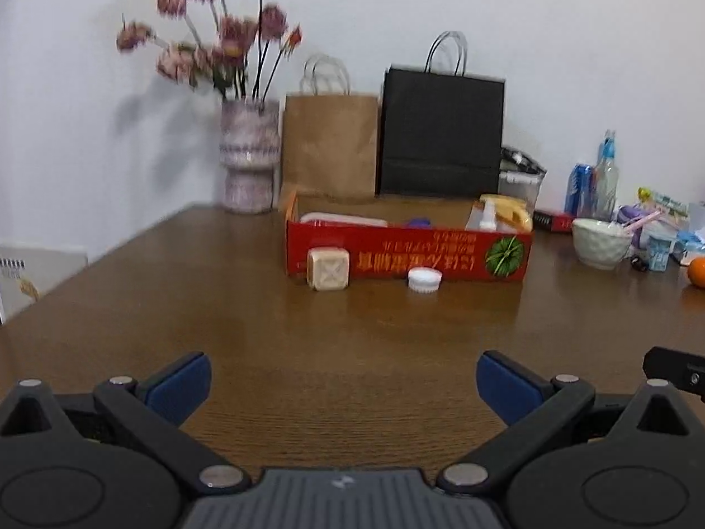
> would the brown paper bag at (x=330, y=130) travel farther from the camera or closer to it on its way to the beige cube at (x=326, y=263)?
closer
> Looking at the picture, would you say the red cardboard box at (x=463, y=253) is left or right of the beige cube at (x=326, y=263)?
right
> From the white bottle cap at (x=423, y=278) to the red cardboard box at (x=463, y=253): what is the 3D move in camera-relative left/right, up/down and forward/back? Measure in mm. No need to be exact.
right by 59 mm, up by 30 mm and forward by 31 mm
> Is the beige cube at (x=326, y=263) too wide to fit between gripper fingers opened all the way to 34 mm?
yes
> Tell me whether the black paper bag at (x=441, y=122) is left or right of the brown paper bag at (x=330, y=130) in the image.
right
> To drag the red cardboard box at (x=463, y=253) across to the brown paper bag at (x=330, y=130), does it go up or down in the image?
up
